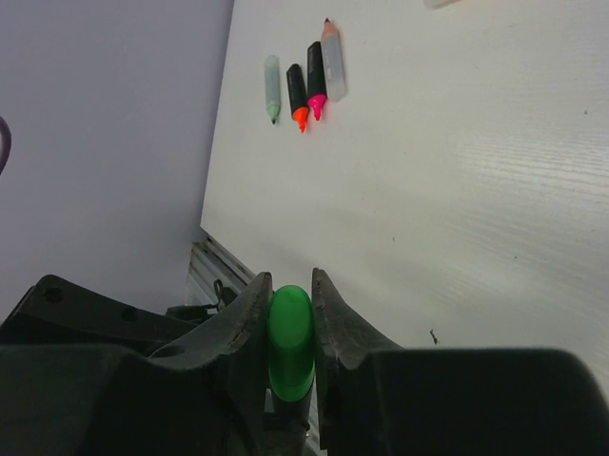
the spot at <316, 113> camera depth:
43.6 centimeters
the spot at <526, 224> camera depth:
24.9 centimeters
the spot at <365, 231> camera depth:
37.7 centimeters
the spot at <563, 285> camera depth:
23.0 centimeters
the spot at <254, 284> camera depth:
12.5 centimeters
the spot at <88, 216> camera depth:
66.6 centimeters
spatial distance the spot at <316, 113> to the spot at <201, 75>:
37.2 centimeters
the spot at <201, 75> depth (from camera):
70.2 centimeters
